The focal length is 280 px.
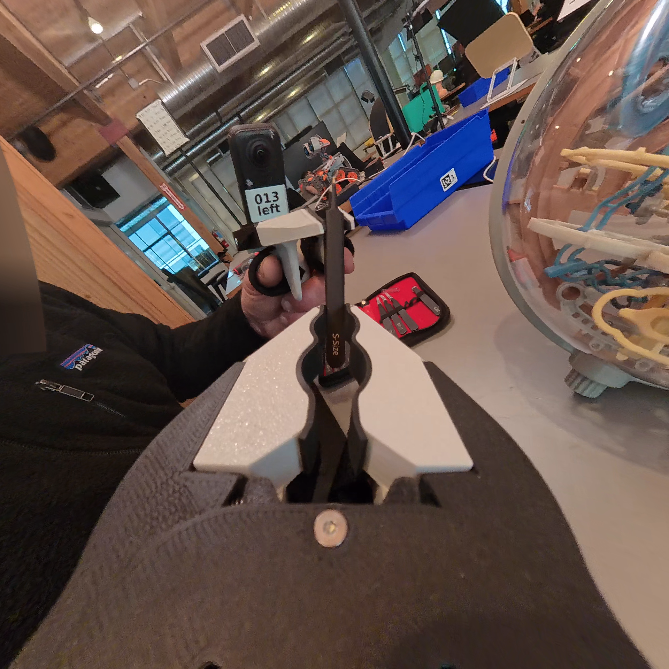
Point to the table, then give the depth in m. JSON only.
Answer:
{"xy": [558, 460], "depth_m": 0.172}

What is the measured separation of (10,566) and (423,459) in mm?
230

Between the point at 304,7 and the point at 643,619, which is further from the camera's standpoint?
the point at 304,7

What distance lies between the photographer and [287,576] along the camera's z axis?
0.144 feet

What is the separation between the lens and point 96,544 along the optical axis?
0.050m

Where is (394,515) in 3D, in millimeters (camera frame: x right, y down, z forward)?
(11, 33, 51)

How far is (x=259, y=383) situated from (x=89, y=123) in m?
5.968

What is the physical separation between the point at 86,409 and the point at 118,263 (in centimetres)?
60.2

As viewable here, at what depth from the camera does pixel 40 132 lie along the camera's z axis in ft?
11.832

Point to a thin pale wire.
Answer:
(324, 193)

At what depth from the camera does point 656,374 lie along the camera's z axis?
0.469 feet

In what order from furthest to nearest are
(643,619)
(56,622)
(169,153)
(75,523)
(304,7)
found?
(304,7) → (169,153) → (75,523) → (643,619) → (56,622)

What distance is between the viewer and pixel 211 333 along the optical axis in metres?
0.373

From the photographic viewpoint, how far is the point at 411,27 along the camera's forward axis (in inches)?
70.67

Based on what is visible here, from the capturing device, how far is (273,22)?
3776mm

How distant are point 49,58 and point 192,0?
2092 millimetres

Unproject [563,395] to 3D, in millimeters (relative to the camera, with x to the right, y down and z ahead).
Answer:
(161, 43, 197)

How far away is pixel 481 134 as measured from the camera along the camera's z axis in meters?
0.604

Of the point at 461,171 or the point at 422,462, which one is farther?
the point at 461,171
